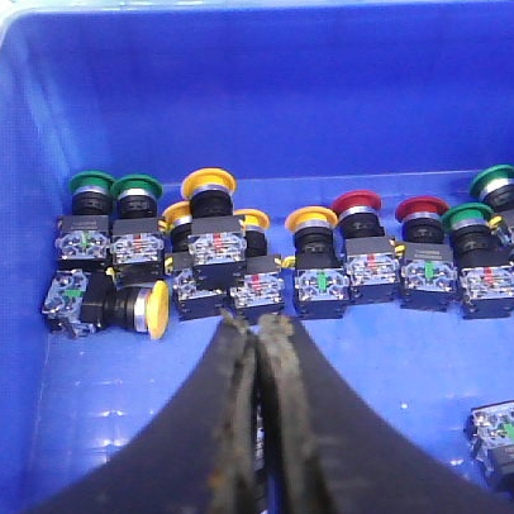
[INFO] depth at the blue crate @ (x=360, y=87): 43.5 cm
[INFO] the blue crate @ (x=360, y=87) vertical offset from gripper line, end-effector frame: 0.5 cm up
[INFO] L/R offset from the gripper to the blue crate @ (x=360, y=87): 7.8 cm right
